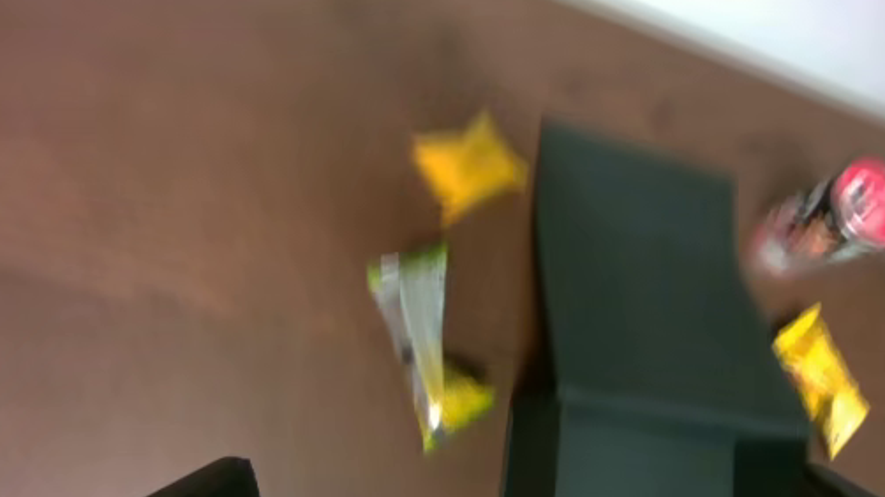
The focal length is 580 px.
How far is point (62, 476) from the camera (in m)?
0.306
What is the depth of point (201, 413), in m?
0.338
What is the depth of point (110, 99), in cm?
36.2
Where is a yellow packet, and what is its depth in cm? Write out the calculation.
Location: (836, 404)
Endpoints: (793, 321), (851, 433)
Size in the image = sqrt((851 - 793)^2 + (433 - 321)^2) = 126 px
Real size ≈ 10.8 cm
Distance from the camera = focal length * real size / size in the image = 580 * 10.8 / 126 = 49.7 cm
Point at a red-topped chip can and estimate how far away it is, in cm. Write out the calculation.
Location: (840, 222)
Endpoints: (818, 185), (837, 262)
Size in the image = sqrt((837 - 818)^2 + (262 - 185)^2) = 79 px
Real size ≈ 6.6 cm
Distance from the camera = focal length * real size / size in the image = 580 * 6.6 / 79 = 48.5 cm
